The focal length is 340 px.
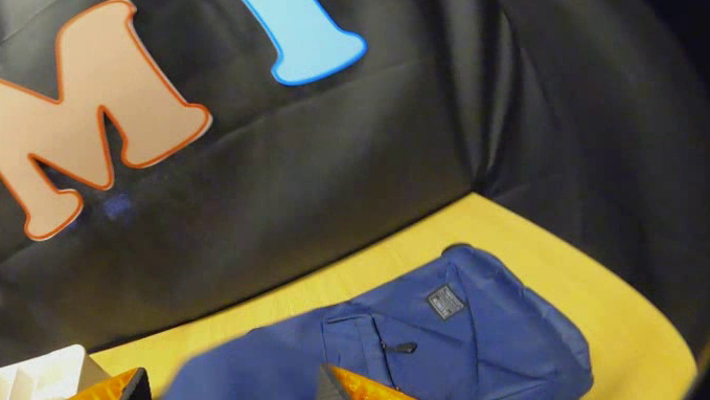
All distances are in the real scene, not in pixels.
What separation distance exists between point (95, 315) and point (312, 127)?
0.549 metres

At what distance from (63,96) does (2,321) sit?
22.81 inches

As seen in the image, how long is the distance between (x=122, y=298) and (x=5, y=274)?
24.7 cm

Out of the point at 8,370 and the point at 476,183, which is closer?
the point at 8,370

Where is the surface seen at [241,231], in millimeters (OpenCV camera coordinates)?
(-179, 57, 502)

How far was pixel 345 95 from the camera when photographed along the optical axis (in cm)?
49.7

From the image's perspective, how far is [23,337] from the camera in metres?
0.386

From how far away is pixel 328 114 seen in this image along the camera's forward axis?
1.627 ft

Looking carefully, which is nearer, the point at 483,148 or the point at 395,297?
the point at 395,297

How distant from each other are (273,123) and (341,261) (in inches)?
11.68

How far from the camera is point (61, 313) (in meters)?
0.406

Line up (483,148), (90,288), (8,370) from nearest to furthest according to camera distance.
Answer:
(8,370) → (90,288) → (483,148)

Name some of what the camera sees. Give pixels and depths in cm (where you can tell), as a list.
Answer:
- blue schoolbag [435,339]: 30.6 cm
- yellow table [623,318]
- bookshelf [27,386]: 20.2 cm

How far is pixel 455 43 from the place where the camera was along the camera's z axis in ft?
1.742

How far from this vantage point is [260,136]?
0.465 m

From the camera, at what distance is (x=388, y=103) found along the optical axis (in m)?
0.524

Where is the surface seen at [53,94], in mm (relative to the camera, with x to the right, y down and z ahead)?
(-390, -188, 299)

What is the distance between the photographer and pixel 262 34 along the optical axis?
432mm
